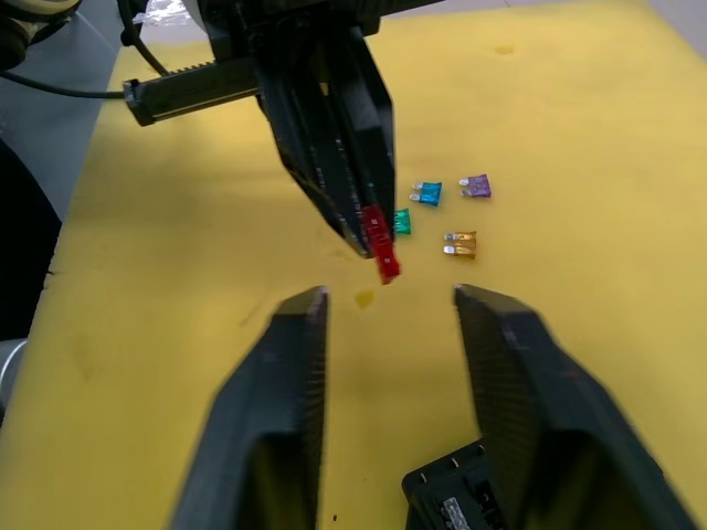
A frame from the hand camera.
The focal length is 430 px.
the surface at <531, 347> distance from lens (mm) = 70
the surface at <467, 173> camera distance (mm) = 295
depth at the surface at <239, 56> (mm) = 136
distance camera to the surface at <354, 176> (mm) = 117
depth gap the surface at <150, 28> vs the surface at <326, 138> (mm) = 282
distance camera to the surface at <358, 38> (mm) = 129
